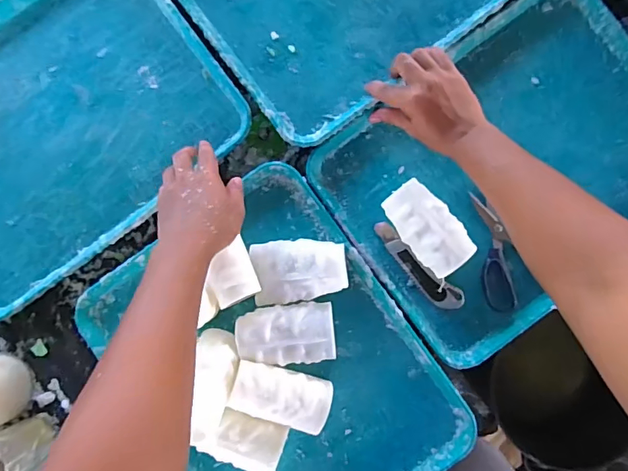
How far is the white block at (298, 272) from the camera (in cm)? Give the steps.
Endpoints: (255, 272), (347, 272)
Actual size ≈ 11.5 cm
Apparent size = 347 - 255 = 92 px
Focal length ≈ 460 px
Depth = focal length · actual size / apparent size = 460 · 11.5 / 92 = 57.5 cm
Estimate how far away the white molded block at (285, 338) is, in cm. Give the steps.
Endpoints: (234, 340), (334, 329)
Actual size ≈ 12.5 cm
Apparent size = √((334 - 234)² + (340 - 329)²) = 101 px
Depth = focal length · actual size / apparent size = 460 · 12.5 / 101 = 56.9 cm
